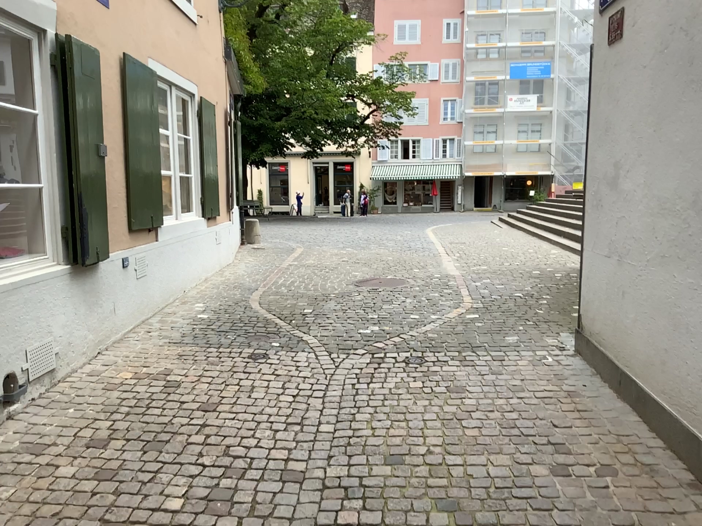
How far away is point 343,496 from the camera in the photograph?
103 inches

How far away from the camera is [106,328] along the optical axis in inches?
173

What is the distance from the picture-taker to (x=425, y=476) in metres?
2.73

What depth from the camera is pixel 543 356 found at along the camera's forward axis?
4465 millimetres

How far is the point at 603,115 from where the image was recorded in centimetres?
382

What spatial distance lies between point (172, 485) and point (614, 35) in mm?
3602

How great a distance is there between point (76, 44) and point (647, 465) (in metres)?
4.17

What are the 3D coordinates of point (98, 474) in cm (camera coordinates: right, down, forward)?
(-116, 99, 275)

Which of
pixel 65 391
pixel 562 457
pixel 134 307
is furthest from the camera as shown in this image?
pixel 134 307

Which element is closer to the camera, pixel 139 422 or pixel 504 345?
pixel 139 422

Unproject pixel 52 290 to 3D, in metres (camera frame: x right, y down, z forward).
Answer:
(-1.87, 0.17, 3.72)

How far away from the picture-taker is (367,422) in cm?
339

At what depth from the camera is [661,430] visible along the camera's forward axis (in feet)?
9.66

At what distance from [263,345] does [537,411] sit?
2.29 meters

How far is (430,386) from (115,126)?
315cm

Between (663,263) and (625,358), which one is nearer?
(663,263)

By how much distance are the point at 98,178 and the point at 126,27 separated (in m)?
1.63

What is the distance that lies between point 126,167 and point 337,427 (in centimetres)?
296

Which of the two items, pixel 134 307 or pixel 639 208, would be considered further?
pixel 134 307

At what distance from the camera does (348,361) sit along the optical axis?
14.7 feet

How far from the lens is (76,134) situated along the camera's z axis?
3.86 meters

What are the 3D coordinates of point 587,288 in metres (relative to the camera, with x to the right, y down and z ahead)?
(1.67, 0.17, 4.03)

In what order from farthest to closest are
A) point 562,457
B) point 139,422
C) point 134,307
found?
point 134,307 → point 139,422 → point 562,457
